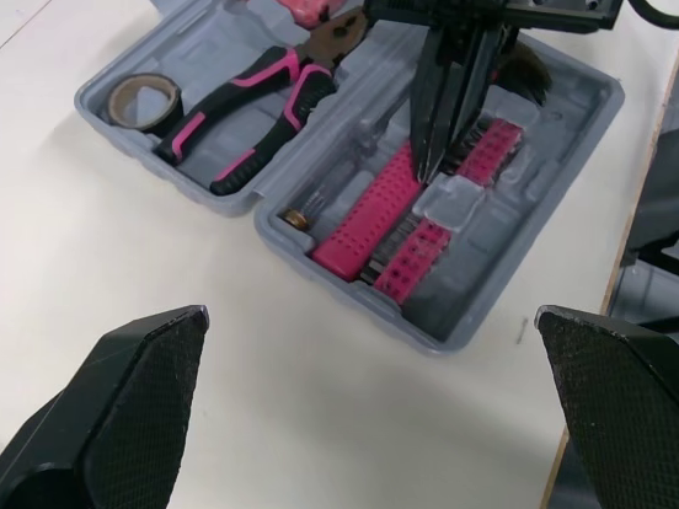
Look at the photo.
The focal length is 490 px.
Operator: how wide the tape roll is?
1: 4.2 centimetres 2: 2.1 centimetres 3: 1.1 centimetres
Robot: 1
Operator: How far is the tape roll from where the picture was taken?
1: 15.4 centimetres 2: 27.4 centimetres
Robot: 2
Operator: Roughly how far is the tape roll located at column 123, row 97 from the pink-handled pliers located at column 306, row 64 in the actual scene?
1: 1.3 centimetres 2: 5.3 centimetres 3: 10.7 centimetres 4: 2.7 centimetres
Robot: 3
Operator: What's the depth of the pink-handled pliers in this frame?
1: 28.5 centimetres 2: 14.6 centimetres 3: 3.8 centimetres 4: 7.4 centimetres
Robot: 1
